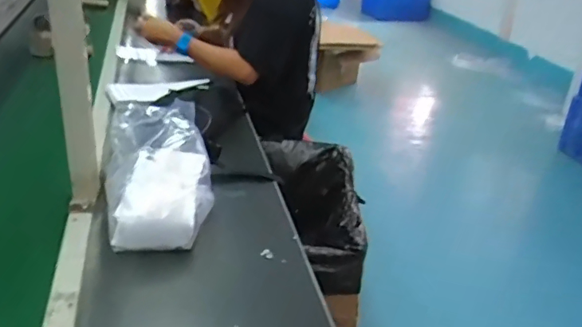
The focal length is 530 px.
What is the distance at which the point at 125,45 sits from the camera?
1492mm

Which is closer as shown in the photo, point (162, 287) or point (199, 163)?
point (162, 287)

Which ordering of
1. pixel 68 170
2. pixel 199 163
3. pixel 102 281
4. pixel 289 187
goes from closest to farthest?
pixel 102 281, pixel 68 170, pixel 199 163, pixel 289 187

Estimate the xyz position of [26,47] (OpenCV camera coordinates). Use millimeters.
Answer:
(-676, -297, 1368)

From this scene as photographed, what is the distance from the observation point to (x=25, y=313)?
82.1 cm

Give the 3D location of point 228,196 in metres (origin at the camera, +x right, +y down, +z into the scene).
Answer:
(-0.105, 0.055, 0.895)

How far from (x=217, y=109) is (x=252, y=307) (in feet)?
1.66

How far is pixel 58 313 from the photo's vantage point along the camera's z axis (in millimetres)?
624

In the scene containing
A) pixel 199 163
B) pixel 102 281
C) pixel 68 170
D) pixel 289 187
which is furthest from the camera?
pixel 289 187

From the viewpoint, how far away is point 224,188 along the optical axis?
0.91m

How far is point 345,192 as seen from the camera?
3.986ft

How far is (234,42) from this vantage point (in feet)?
5.00

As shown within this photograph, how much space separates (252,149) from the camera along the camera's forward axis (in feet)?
3.50

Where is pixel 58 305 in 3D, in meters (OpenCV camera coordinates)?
(-0.277, 0.168, 0.636)

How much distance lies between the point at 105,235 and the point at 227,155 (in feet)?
1.03

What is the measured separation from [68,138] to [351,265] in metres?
0.57

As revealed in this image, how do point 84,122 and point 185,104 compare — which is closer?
point 84,122

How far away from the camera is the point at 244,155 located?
1.03 meters

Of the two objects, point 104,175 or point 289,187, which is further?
point 289,187

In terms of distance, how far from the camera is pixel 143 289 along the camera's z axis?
72.4 centimetres

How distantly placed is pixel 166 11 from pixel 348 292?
1.43 metres

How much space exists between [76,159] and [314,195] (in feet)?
2.28
